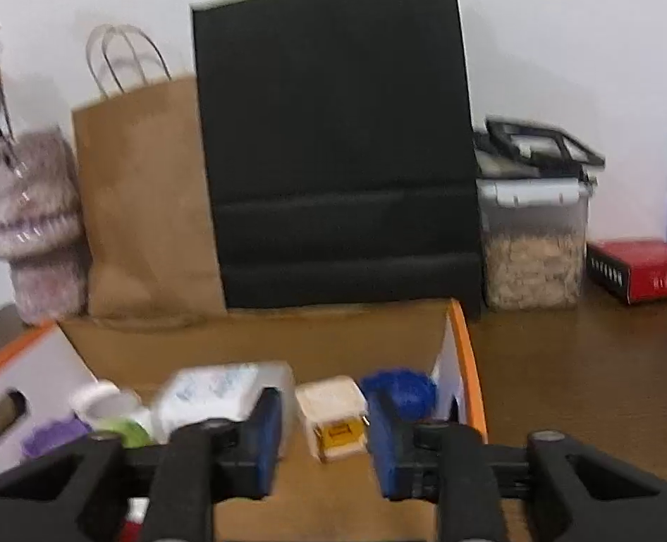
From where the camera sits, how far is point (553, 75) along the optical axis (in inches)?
19.85

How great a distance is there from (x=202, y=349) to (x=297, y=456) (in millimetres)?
121

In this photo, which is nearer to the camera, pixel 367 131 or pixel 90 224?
pixel 367 131

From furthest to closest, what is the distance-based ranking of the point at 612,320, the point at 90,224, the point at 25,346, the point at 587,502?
1. the point at 90,224
2. the point at 612,320
3. the point at 25,346
4. the point at 587,502

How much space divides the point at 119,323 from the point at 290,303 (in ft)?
0.577

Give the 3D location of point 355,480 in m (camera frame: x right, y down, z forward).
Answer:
(0.013, 0.124, 0.295)

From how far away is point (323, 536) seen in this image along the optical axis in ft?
0.834

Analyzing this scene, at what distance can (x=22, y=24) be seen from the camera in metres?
0.587

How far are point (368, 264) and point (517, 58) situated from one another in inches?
10.90

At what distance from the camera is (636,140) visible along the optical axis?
0.508m

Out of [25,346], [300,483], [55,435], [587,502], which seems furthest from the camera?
[25,346]

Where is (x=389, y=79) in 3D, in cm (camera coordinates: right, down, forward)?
(4.9, -16.7, 43.5)

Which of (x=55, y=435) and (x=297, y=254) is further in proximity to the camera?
(x=297, y=254)

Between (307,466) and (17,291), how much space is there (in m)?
0.497

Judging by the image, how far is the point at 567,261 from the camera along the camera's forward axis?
1.542 ft

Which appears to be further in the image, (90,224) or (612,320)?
(90,224)

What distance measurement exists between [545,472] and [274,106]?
0.438m

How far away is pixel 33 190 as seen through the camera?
0.552 metres

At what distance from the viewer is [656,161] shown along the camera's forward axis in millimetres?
510

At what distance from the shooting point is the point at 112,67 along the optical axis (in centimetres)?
58.5

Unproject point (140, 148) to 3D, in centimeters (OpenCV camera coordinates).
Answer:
(-21.6, -13.8, 55.2)

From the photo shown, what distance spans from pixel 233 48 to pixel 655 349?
1.514 feet

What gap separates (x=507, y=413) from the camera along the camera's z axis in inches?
13.33
